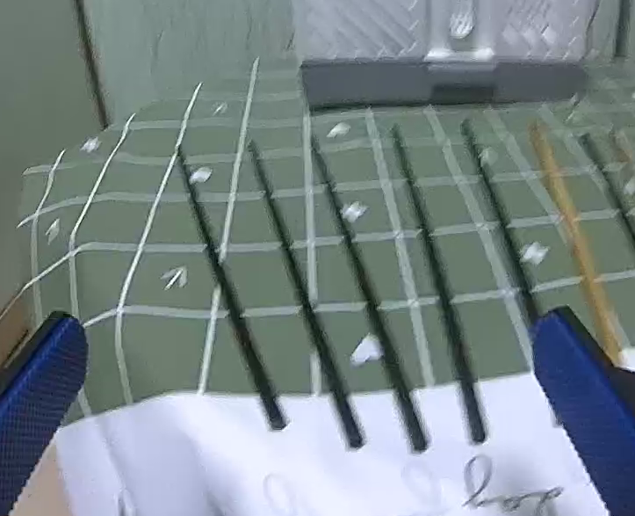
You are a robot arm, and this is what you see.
(1) what is distance of the spot at (627,104) to the camera
Solution: 16.3 in
(2) For my depth test, please say which of the spot at (233,472) and the spot at (118,510) is the farther object.
Solution: the spot at (118,510)
(3) Need to know if the spot at (124,214) is further from the camera than the spot at (538,74). Reply YES or NO.
Solution: NO
